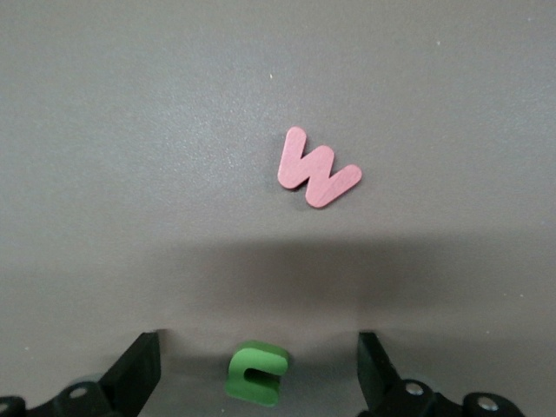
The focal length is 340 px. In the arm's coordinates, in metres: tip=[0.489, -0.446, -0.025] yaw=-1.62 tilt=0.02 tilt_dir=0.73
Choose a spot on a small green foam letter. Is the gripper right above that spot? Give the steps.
Small green foam letter: pixel (257, 364)
Going straight down, the gripper lands at: (259, 339)
Offset right in the image ≈ 0.001 m
Offset up in the image ≈ -0.001 m
Image right, in the arm's axes = (cos(yaw), sin(yaw)) = (cos(-1.62), sin(-1.62)) = (-0.049, -0.999)
Image up, in the arm's axes = (-sin(yaw), cos(yaw)) = (0.999, -0.049)
Move = offset right * image right + offset up * image up = 0.001 * (-0.049, -0.999) + (-0.001) * (0.999, -0.049) = (-0.001, -0.001) m
Goal = tip + move = (0.489, -0.446) + (-0.001, -0.001) = (0.488, -0.447) m
Distance to move = sqrt((-0.001)^2 + (-0.001)^2) = 0.001 m
Lined up (within 0.02 m)? 0.001 < 0.02, so yes
